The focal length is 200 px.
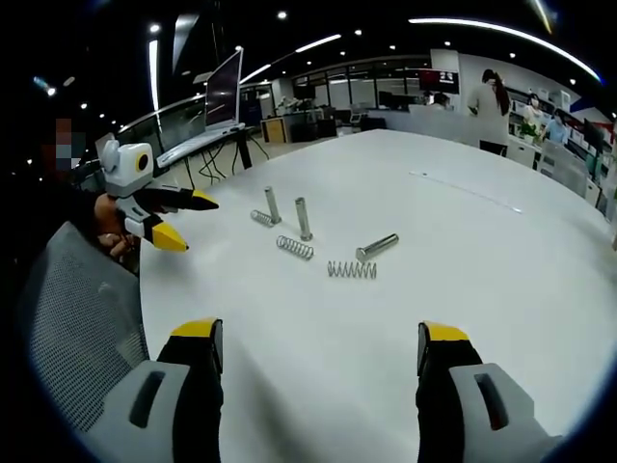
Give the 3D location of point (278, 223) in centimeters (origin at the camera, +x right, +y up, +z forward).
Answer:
(-5.9, 2.0, 31.6)

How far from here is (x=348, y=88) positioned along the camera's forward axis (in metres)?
4.774

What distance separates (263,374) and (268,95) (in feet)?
22.585

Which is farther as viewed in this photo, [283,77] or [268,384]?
[283,77]

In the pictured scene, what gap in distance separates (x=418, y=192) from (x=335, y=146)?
45.8 centimetres

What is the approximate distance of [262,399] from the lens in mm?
116

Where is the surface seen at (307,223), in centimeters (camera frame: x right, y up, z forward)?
(-1.2, 1.6, 26.1)

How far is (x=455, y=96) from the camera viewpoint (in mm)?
1912

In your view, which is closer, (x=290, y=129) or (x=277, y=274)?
(x=277, y=274)

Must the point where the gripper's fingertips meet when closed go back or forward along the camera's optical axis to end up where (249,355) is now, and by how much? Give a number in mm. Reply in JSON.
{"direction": "forward", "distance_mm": 24}

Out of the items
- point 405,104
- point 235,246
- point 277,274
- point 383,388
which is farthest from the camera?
point 405,104

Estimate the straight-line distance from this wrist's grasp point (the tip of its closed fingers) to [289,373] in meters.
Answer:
0.055

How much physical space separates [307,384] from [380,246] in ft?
0.552

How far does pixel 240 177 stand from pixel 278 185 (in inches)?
7.03

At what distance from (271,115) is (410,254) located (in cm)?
638.2

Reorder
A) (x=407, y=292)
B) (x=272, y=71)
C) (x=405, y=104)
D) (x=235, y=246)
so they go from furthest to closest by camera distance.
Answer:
(x=272, y=71)
(x=405, y=104)
(x=235, y=246)
(x=407, y=292)

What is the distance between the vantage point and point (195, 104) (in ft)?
13.415

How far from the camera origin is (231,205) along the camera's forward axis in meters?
0.397

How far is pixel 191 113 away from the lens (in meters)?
4.134

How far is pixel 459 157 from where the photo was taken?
53.1 cm

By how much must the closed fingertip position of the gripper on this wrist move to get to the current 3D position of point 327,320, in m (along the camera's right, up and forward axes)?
(0.006, -0.014, 0.047)

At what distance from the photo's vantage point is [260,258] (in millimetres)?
254

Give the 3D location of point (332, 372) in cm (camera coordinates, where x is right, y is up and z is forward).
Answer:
(1.2, -10.6, 13.2)

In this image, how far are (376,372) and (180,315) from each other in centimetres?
21.2

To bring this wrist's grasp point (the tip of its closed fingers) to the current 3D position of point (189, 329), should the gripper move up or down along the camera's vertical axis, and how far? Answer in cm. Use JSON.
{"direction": "up", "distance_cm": 2.2}

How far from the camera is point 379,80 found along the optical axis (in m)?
4.178
